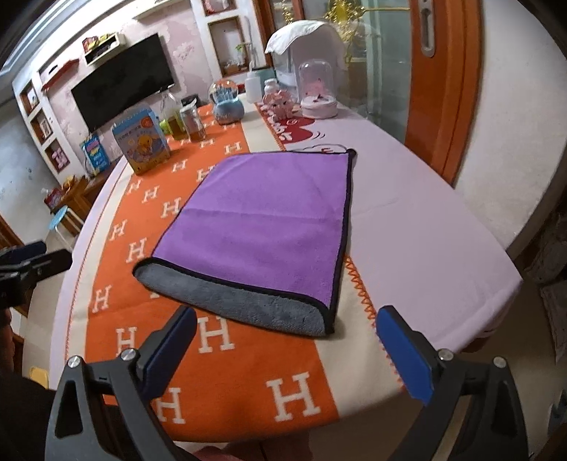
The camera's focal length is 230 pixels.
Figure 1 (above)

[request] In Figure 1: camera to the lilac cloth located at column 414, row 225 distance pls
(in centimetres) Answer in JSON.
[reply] {"value_cm": 28.8}
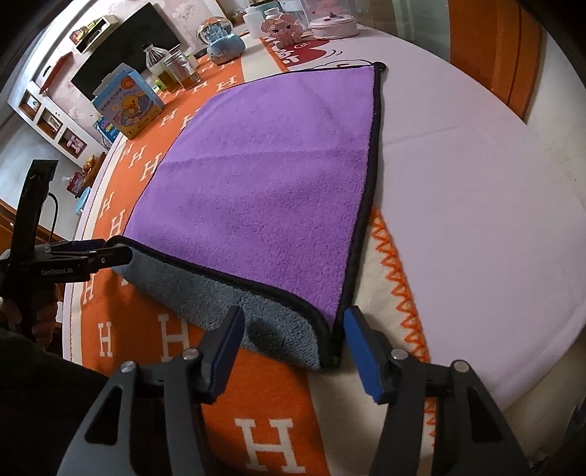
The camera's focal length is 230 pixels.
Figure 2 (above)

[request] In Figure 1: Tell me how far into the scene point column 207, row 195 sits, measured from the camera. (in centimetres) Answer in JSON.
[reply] {"value_cm": 40.1}
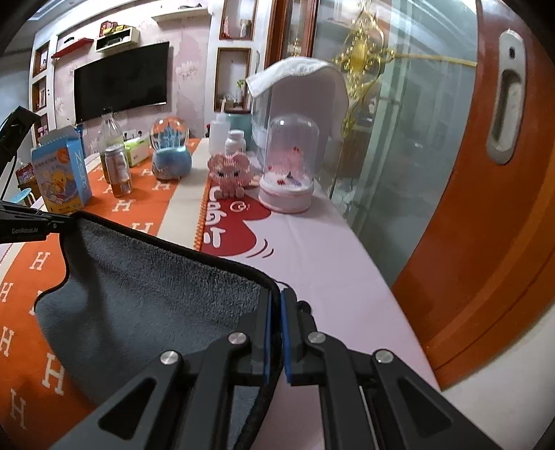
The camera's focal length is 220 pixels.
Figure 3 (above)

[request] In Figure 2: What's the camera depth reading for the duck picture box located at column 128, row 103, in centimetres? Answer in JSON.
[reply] {"value_cm": 34.2}
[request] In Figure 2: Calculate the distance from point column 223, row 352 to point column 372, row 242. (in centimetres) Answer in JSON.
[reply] {"value_cm": 10.9}
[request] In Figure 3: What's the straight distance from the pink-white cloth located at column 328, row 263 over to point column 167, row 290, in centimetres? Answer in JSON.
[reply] {"value_cm": 22.3}
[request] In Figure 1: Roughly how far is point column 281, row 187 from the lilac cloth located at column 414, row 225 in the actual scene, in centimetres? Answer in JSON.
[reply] {"value_cm": 22.4}
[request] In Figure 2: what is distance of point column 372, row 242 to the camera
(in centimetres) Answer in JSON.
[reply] {"value_cm": 14.0}
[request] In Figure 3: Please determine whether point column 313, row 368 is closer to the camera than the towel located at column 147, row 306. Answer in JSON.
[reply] {"value": true}
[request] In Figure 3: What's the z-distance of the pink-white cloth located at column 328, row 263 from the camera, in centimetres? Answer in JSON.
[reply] {"value_cm": 31.3}
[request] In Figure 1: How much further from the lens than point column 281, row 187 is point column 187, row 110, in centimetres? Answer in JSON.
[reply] {"value_cm": 16.0}
